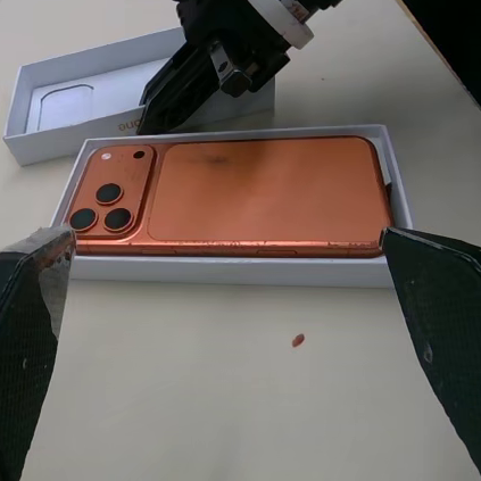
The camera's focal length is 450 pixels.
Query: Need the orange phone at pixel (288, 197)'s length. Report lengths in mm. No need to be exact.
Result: 155 mm
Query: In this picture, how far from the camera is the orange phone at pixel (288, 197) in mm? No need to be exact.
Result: 210 mm
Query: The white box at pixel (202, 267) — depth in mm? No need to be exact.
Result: 203 mm
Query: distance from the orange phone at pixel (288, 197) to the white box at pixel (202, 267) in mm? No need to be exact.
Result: 52 mm
